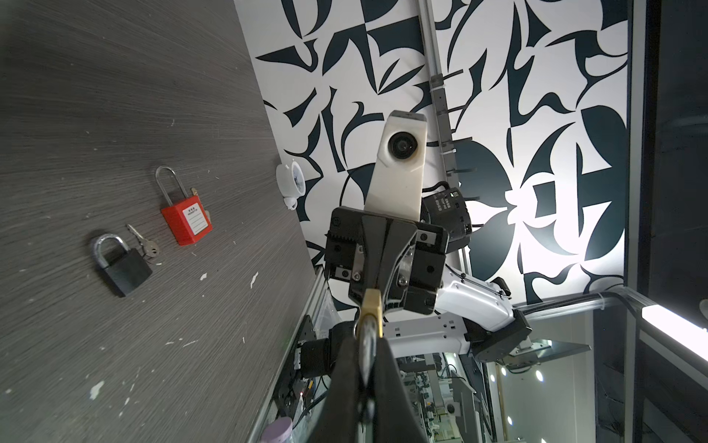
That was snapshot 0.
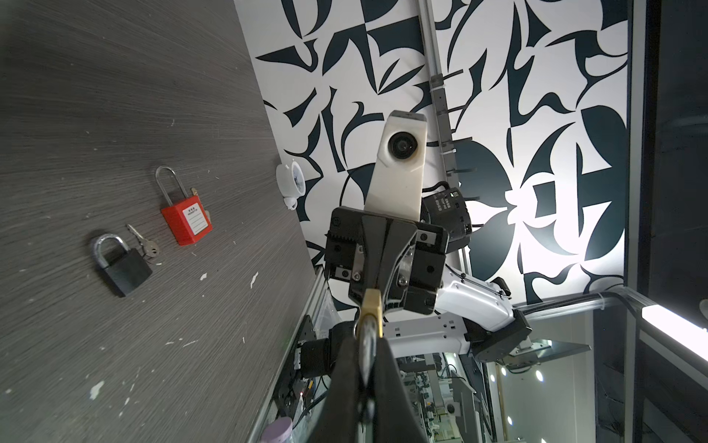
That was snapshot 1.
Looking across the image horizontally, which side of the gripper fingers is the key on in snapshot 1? left
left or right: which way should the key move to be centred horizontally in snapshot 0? right
